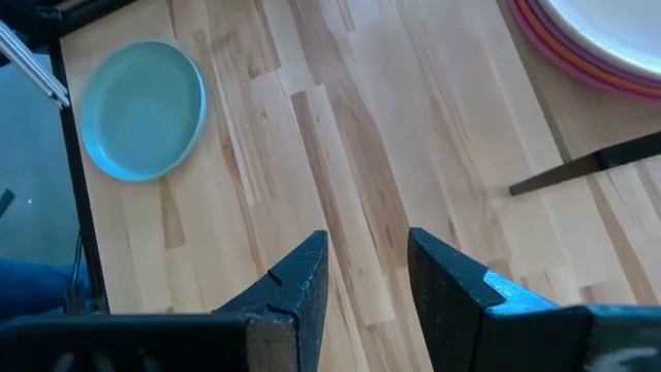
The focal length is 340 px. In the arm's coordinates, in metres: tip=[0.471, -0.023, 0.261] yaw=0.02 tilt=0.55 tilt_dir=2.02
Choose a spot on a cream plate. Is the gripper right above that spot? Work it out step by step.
Cream plate: at (614, 26)
Where the gripper would land: (408, 236)
Gap right in the image: about 0.117 m
Gap up in the image: about 0.111 m
Image right, in the arm's axes = (cos(yaw), sin(yaw)) = (cos(0.02), sin(0.02)) = (1.000, 0.020)
Image up, in the arm's axes = (-sin(yaw), cos(yaw)) = (-0.020, 1.000)
Move = gap right * image right + gap up * image up = 0.117 * (1.000, 0.020) + 0.111 * (-0.020, 1.000) = (0.115, 0.113) m
New position = tip + move = (0.471, -0.023) + (0.115, 0.113) = (0.586, 0.090) m
Length of the move = sqrt(0.115^2 + 0.113^2) = 0.161 m
Lined up (within 0.02 m)? 0.161 >= 0.02, so no
